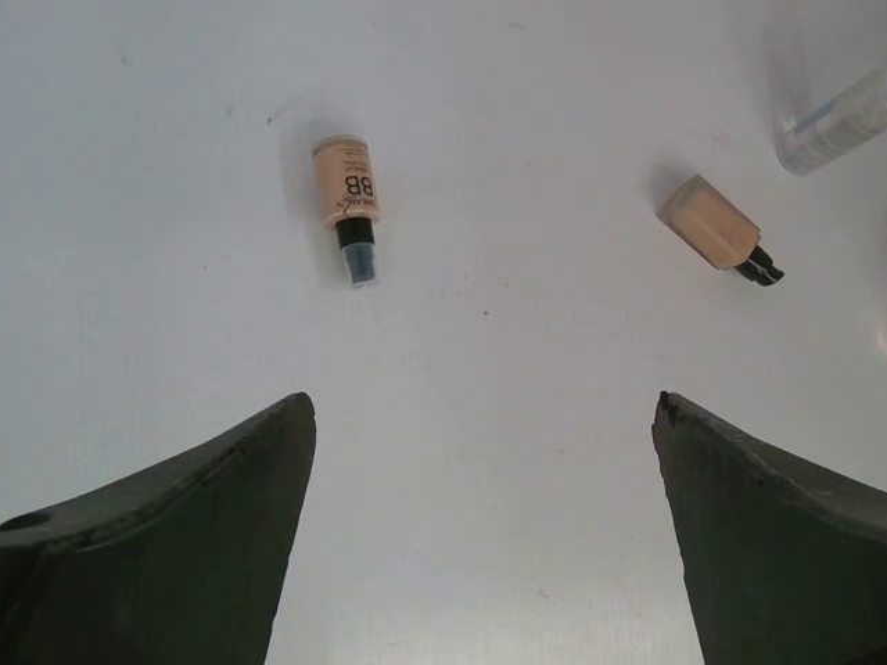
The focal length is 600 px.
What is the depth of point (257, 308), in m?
0.383
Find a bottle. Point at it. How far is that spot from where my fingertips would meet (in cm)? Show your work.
Where the fingertips would meet: at (483, 405), depth ≈ 14.9 cm
Bottle: at (872, 107), depth ≈ 40.9 cm
Forward = object depth - fingertip depth = 40.9 - 14.9 = 26.0 cm
Right of the fingertips ≈ 26.7 cm
Down from the fingertips ≈ -17.5 cm
Distance = sqrt(forward^2 + right^2 + down^2) = sqrt(26.0^2 + 26.7^2 + (-17.5)^2) = 41.2 cm
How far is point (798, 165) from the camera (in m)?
0.483
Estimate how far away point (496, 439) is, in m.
0.404
